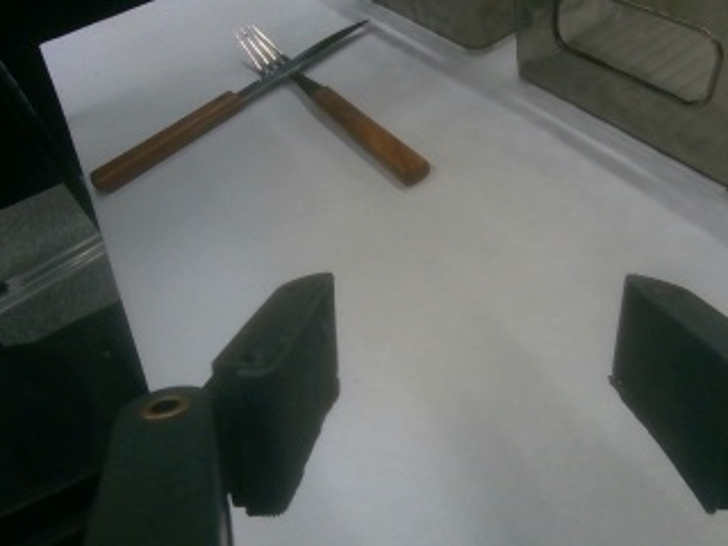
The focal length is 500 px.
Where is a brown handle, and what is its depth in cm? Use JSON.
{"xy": [126, 167], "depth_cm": 28.4}
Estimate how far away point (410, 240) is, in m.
0.224
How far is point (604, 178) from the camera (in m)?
0.227
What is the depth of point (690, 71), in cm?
19.9
